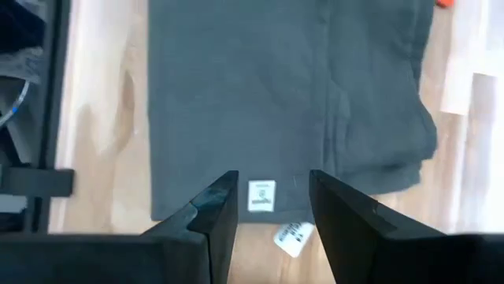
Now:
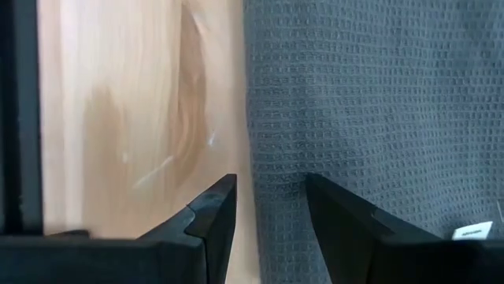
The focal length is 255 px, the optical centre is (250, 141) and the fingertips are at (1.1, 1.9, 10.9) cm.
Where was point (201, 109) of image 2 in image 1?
[131, 116]
